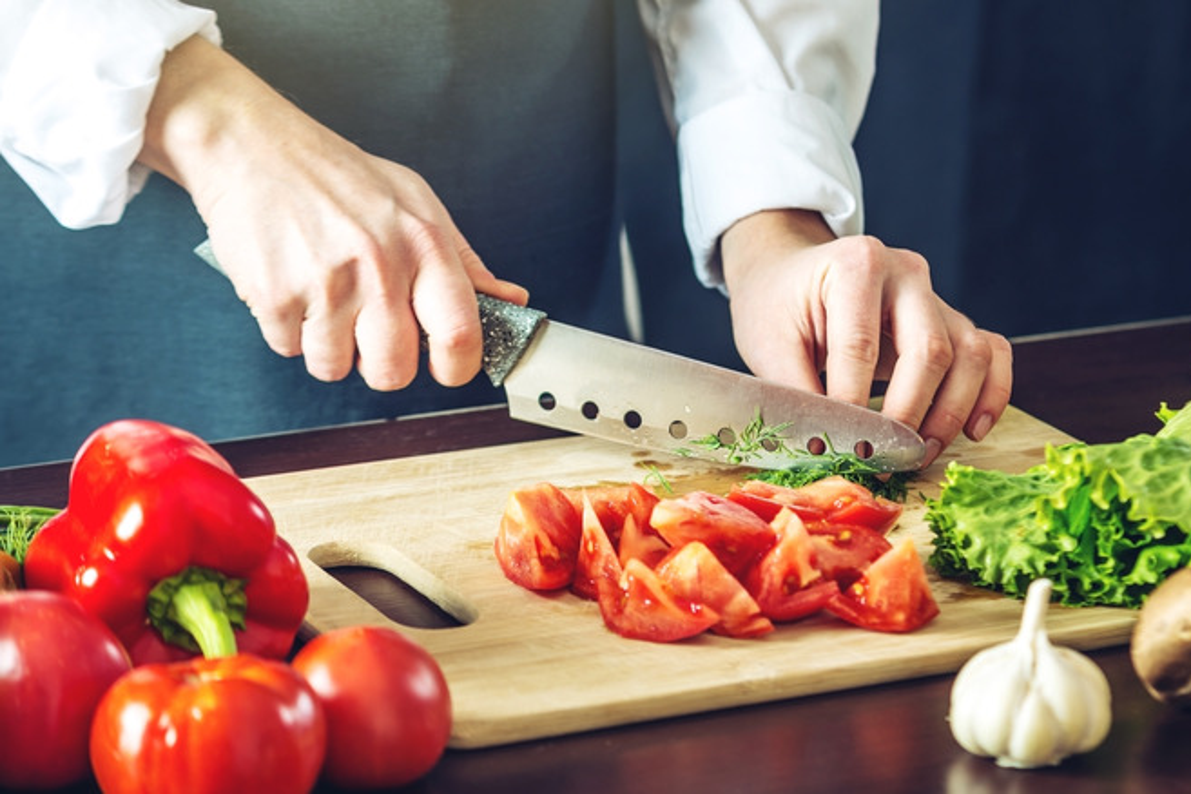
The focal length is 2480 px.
### Seen from the camera, which is farther off, the sliced tomato pile at [716, 557] or the chef knife at [669, 399]? Tell me briefly.
The chef knife, it's more distant.

### Seen from the camera, which is farther off, the red bell pepper at [171, 548] or the spot at [784, 84]? Tell me briefly.
The spot at [784, 84], it's more distant.

### Seen from the camera, which is farther off, the spot at [907, 631] or the spot at [731, 86]? Tell me briefly.
The spot at [731, 86], it's more distant.

### Determine the distance from the sliced tomato pile at [716, 557] to the chef knife at [669, 399]. Tell me briefly.
~15.1 centimetres

### I'd like the distance from the camera to the spot at [499, 58]. Tell me briefly.
126.1 centimetres or so.

### How far is the spot at [784, 84] away from the red bell pepper at [171, 548]? Tell me briefly.
It comes to 49.9 centimetres.

### Measure the straight-line distance from the spot at [731, 86] to the spot at [907, 631]. Tell me briefly.
It comes to 42.9 centimetres.

